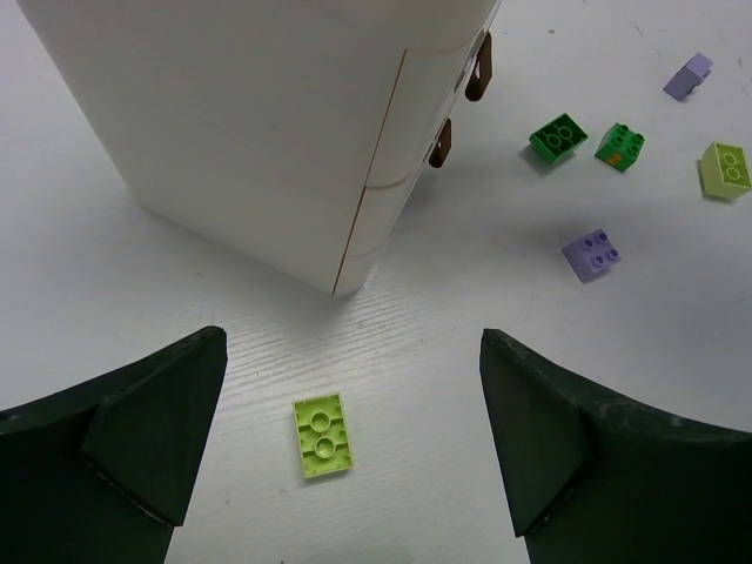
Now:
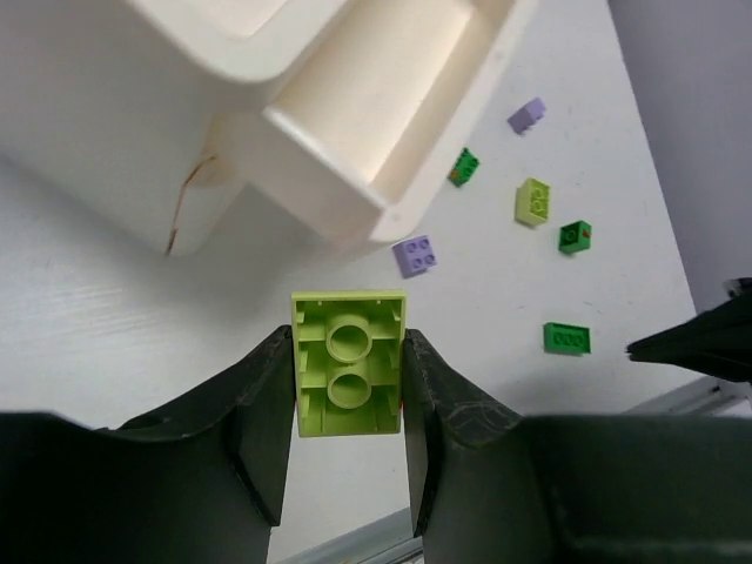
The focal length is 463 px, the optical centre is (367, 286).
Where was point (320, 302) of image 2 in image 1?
moved
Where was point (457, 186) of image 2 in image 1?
[621, 170]
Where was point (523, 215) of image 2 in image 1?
[716, 188]
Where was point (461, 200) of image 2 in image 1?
[629, 185]
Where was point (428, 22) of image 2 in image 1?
out of view
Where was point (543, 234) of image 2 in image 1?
[746, 207]
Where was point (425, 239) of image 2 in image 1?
[601, 233]
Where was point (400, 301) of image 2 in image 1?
moved
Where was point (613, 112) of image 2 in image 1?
out of view
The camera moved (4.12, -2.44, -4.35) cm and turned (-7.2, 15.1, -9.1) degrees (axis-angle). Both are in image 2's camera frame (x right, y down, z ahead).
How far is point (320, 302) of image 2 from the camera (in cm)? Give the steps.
Same point in image 1: it moved, so can't triangulate
Depth ≈ 13.5 cm
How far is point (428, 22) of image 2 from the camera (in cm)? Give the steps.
Same point in image 1: out of view, so can't triangulate
Depth ≈ 31.5 cm
